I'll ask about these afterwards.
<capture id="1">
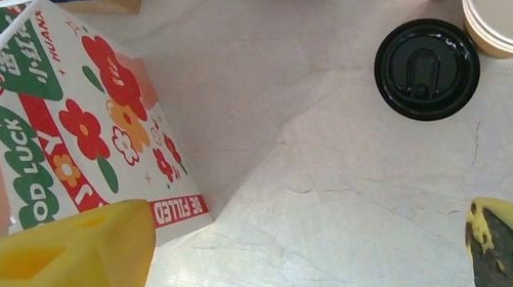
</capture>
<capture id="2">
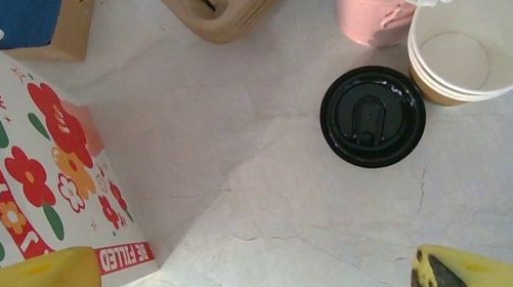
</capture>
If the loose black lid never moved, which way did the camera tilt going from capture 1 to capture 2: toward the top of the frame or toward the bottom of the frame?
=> toward the top of the frame
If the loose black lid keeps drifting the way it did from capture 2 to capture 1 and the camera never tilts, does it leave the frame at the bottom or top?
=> top
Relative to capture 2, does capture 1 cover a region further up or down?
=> down
